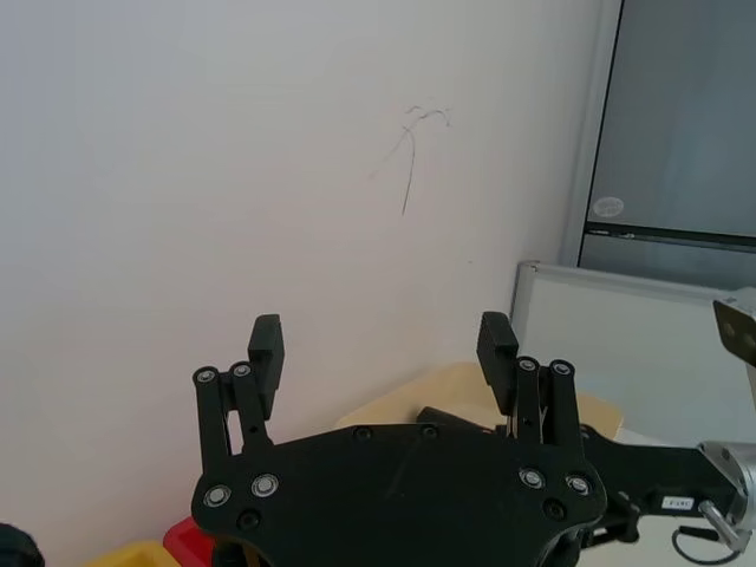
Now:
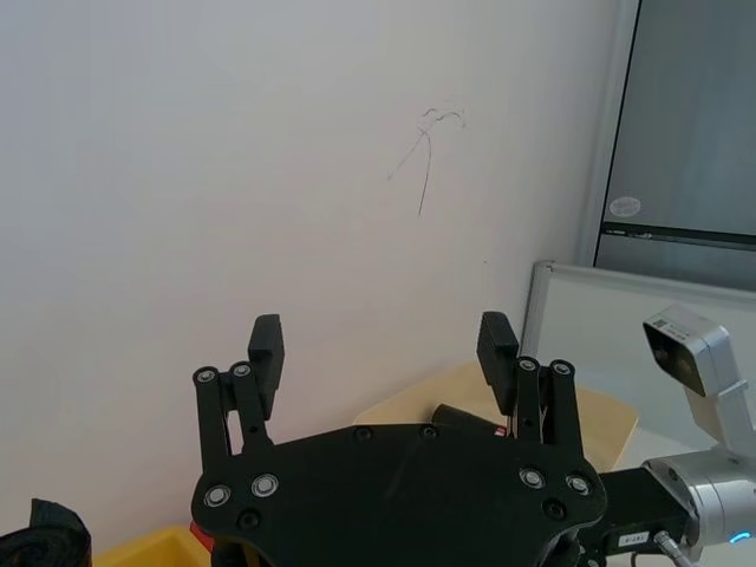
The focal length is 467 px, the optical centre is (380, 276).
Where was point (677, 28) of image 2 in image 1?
[658, 31]
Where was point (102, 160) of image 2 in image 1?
[68, 153]
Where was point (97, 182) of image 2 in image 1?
[63, 177]
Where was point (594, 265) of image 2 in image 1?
[578, 265]
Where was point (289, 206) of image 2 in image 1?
[270, 204]
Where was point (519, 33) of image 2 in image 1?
[503, 32]
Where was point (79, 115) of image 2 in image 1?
[42, 105]
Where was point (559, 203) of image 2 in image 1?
[543, 204]
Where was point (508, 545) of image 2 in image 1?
on the gripper
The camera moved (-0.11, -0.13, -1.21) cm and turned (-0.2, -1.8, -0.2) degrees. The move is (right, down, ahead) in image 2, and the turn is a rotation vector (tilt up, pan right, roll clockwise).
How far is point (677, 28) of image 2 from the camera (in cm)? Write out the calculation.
Same point in image 1: (658, 31)
Lens distortion: small
Without the rotation = (658, 31) rotated by (0.2, 1.8, 0.2) degrees = (680, 25)
Shift in x = 680 - 677 = 3 px, too small to triangulate
Depth by eye ≈ 105.4 cm
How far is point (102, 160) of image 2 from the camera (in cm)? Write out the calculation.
Same point in image 1: (68, 153)
Lens distortion: small
Without the rotation = (68, 153) rotated by (0.2, 1.8, 0.2) degrees = (89, 153)
Shift in x = 89 - 102 = -13 px
Pixels from centre = 89 - 380 = -291 px
Depth = (focal length × move right - pixels from centre × move ahead) / shift = (467 × (-0.11) - (-291) × (-1.21)) / (-13) = (-51.37 - 352.11) / (-13) = -403.48 / (-13) = 31.0 cm
